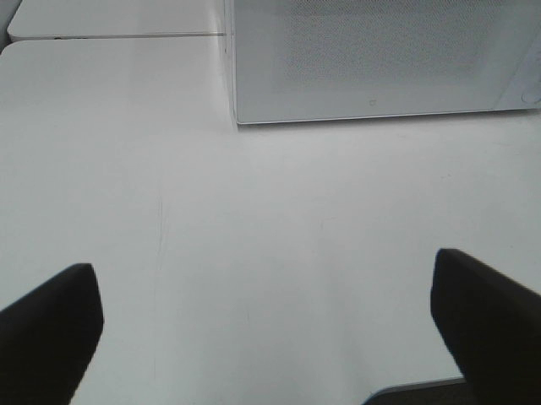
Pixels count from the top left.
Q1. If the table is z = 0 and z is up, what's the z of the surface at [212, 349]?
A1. Around 0.0in

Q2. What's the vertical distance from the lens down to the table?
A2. Around 14.4in

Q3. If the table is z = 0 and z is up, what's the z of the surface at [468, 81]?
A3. Around 2.6in

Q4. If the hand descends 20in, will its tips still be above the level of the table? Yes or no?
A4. No

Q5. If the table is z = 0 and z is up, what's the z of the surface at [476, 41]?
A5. Around 4.8in

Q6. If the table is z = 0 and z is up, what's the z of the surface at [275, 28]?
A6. Around 5.8in

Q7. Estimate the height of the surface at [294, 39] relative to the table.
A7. Around 5.2in

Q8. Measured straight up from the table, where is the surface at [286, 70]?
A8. Around 3.8in

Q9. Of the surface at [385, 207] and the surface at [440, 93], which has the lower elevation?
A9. The surface at [385, 207]

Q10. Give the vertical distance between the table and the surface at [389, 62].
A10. Around 3.9in

